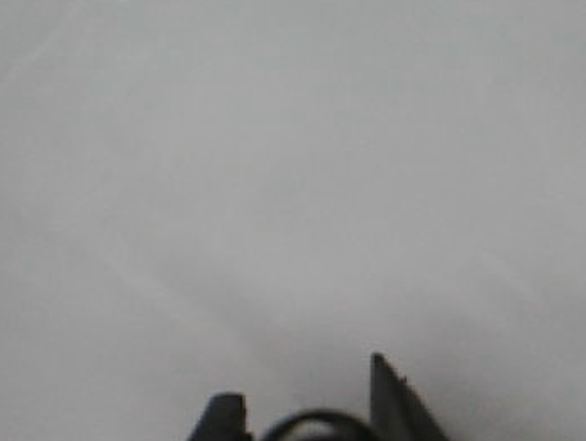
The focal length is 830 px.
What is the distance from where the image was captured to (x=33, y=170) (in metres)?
0.257

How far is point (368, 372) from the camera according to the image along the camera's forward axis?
190 millimetres

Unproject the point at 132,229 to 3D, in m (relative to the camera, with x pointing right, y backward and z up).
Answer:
(-0.044, -0.232, -0.003)

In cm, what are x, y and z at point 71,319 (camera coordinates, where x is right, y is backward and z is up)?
(-6.5, -24.7, -2.9)

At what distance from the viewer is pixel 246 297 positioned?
0.209 meters

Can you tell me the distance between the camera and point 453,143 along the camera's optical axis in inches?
6.98

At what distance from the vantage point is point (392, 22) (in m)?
0.189

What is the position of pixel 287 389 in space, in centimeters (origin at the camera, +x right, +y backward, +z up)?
(-0.1, -20.2, -4.1)

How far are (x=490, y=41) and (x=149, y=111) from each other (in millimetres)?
97

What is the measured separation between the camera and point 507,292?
0.554 ft

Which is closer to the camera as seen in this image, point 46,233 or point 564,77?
point 564,77

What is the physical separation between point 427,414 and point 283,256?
101mm

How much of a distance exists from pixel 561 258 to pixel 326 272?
0.055m

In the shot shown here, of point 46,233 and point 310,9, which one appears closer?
point 310,9

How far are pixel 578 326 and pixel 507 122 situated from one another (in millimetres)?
43

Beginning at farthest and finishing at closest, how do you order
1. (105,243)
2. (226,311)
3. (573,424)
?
(105,243), (226,311), (573,424)

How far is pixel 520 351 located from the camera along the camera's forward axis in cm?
16.7

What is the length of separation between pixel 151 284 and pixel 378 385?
0.400 ft

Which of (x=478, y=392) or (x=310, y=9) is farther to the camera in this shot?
(x=310, y=9)

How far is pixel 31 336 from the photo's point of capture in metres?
0.258

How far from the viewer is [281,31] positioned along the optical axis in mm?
205

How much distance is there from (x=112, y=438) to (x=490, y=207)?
130 millimetres

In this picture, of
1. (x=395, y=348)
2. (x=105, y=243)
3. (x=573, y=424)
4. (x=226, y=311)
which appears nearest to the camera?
(x=573, y=424)
